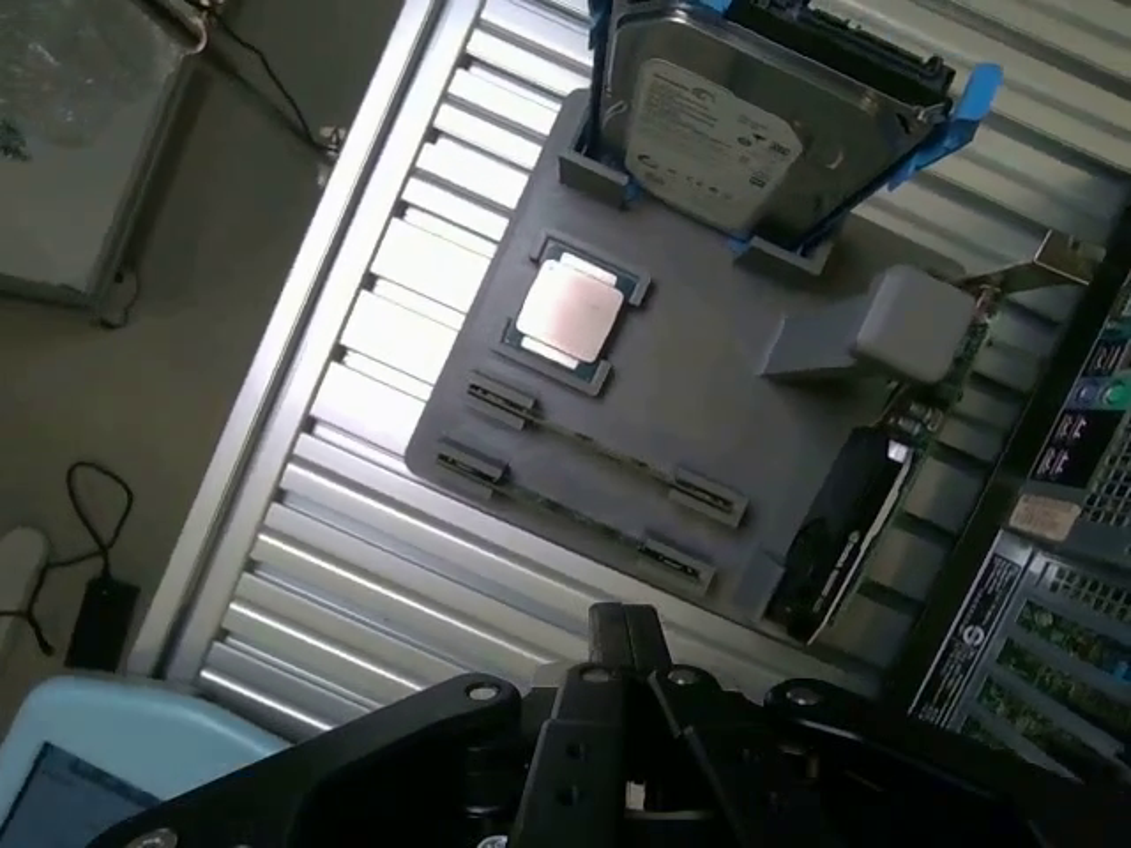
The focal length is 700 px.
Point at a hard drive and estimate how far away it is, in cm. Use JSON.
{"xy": [760, 115], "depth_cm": 22.3}
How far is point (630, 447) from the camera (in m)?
0.345
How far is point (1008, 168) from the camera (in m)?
0.345
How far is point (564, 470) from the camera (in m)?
0.347
